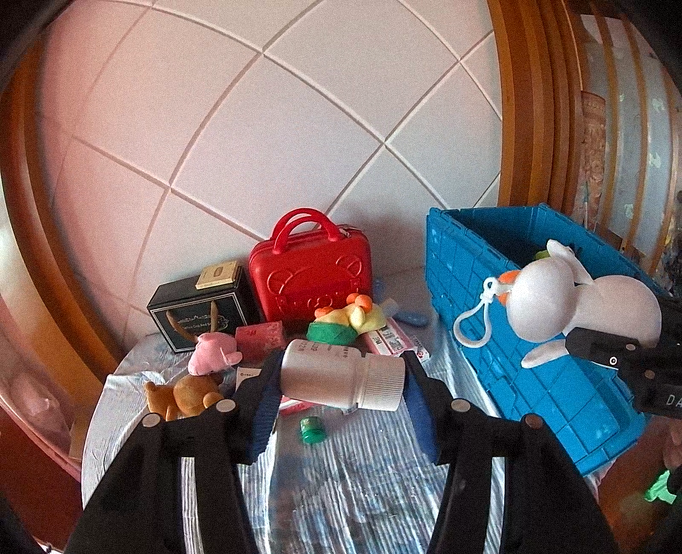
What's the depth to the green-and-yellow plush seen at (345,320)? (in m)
0.554 m
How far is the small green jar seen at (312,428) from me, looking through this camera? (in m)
0.424 m
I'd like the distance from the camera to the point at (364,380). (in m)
0.100 m
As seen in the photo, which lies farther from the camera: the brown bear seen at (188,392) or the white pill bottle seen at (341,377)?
the brown bear
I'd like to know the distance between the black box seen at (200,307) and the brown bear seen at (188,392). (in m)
0.221 m
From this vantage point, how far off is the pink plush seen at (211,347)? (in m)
0.460 m
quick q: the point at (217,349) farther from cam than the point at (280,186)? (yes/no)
no
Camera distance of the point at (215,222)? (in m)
0.618 m
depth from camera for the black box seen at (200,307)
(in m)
0.569 m
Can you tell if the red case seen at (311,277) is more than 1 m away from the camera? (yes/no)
no
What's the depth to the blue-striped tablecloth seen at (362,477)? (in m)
0.368 m
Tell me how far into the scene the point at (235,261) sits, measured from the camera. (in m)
0.654 m
